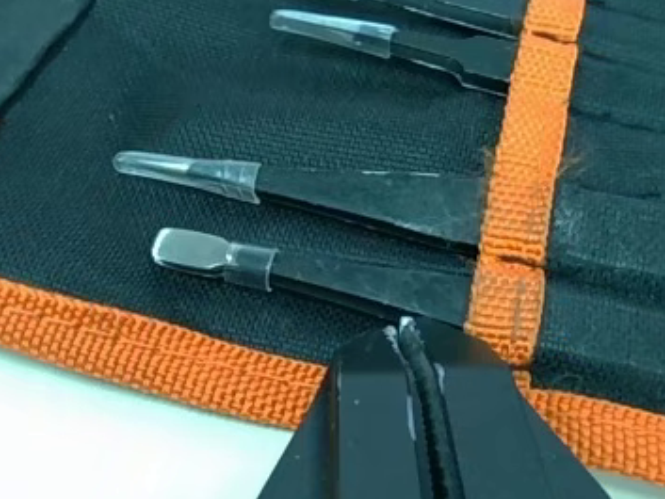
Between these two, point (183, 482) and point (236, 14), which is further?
point (236, 14)

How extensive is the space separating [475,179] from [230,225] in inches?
1.50

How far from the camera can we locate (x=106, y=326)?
103mm

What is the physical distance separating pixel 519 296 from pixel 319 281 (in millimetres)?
28

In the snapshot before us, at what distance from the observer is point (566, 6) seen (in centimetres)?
13.7

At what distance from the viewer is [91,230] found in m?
0.111

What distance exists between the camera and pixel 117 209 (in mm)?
113

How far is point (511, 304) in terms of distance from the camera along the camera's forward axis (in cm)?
10.3

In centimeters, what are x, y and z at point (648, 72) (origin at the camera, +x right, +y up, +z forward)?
(5.4, 3.0, 12.8)

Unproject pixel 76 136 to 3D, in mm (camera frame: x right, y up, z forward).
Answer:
(-42, 18, 122)

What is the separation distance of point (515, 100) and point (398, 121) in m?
0.020

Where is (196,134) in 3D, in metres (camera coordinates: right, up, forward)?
(-0.022, 0.019, 0.122)

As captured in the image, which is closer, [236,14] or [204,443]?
[204,443]

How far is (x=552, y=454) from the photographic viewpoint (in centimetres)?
6.9

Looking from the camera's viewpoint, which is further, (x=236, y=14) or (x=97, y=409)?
(x=236, y=14)

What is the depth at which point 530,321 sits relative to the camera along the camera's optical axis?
0.101m

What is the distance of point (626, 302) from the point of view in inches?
4.07

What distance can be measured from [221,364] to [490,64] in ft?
0.226

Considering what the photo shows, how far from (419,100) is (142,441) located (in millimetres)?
70

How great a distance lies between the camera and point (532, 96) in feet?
0.407
